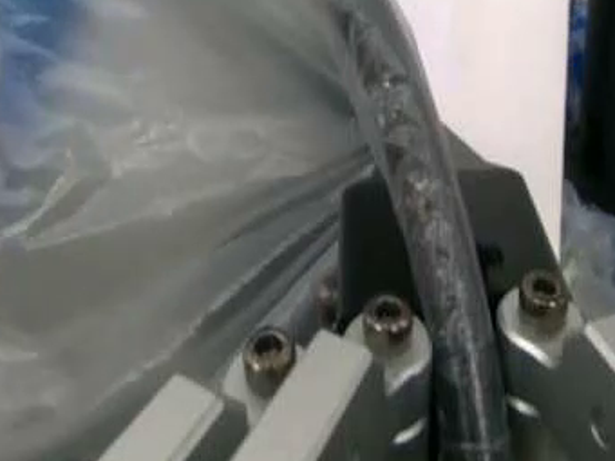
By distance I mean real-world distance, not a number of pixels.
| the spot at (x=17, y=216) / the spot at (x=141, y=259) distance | 4 cm |
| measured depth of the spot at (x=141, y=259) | 18 cm |
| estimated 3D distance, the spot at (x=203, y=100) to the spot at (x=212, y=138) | 1 cm |
